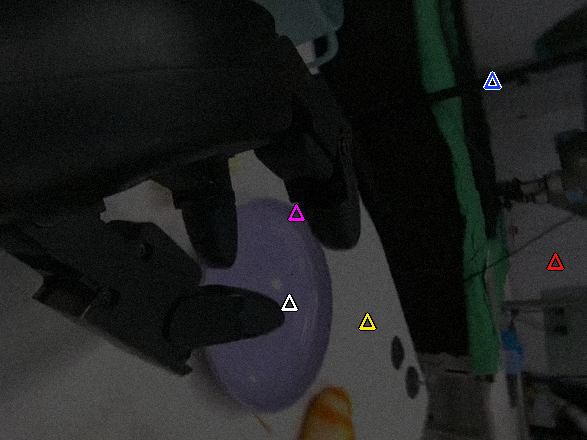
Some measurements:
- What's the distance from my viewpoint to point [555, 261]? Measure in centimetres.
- 156.2 cm
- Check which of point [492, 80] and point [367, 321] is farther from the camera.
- point [492, 80]
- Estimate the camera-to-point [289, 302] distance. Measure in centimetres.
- 38.6 cm
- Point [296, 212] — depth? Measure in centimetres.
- 38.1 cm
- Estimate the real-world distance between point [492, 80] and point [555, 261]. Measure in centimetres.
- 120.0 cm
